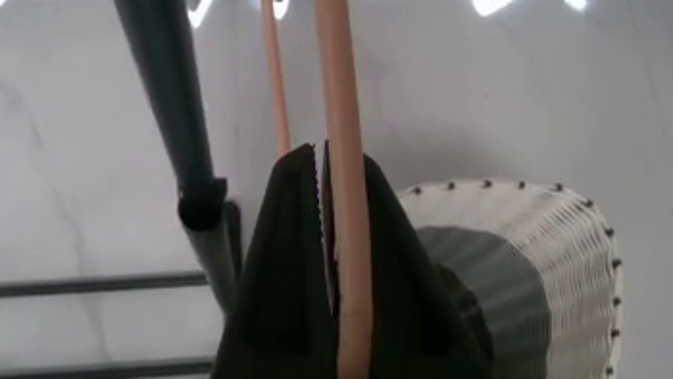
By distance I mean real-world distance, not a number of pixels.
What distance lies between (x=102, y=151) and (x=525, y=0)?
2.853 feet

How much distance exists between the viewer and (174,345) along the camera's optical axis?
3.292ft

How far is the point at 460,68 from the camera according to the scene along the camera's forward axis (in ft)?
3.991

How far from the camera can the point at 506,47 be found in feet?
4.072

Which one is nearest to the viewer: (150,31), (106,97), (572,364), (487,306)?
(150,31)

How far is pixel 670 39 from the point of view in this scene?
1.289 meters

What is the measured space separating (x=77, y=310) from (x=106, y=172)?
9.67 inches

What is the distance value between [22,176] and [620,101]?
3.652 feet

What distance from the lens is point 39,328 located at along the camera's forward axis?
3.213 ft

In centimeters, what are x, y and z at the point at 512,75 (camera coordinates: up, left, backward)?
(21.8, -33.1, -122.5)

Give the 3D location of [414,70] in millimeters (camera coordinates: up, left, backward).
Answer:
(228, -144, -1204)

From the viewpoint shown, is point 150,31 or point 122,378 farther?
point 122,378

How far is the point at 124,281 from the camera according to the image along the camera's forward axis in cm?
101.1

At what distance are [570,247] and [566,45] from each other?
65.9 cm

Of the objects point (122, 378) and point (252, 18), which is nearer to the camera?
point (122, 378)

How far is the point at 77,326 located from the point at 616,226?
0.951 metres

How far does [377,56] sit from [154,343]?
665mm

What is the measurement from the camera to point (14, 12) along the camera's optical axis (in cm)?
112.1

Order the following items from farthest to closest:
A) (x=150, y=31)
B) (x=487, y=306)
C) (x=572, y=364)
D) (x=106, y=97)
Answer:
1. (x=106, y=97)
2. (x=487, y=306)
3. (x=572, y=364)
4. (x=150, y=31)

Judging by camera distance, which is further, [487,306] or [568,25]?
[568,25]

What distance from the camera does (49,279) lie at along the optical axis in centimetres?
100.3

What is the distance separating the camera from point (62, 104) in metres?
1.091

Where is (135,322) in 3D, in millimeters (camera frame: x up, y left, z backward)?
(-220, 335, -1004)
